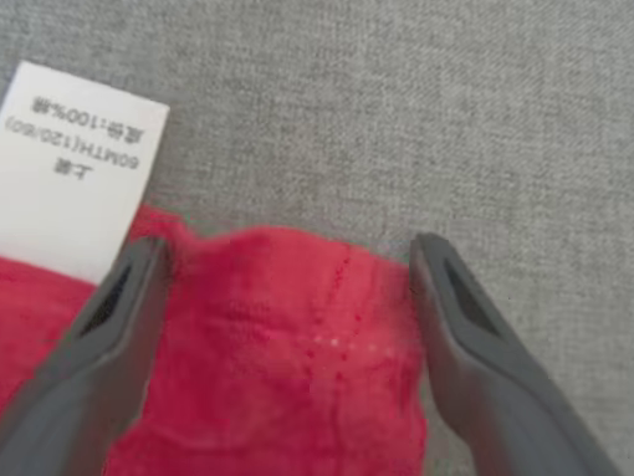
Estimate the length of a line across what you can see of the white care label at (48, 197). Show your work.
Physical size ≈ 3.2 cm
Edge pixels: (27, 263), (87, 80)
Size in the image = √((87 − 27)² + (263 − 80)²) = 193 px
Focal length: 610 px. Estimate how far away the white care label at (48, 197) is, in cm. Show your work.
Depth = focal length × physical size / size in the image = 610 × 3.2 / 193 = 10.1 cm
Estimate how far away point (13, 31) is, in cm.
10.4
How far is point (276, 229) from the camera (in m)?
0.102
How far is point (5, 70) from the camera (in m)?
0.102
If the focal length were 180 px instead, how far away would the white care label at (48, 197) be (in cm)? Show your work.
Depth = focal length × physical size / size in the image = 180 × 3.2 / 193 = 3.0 cm
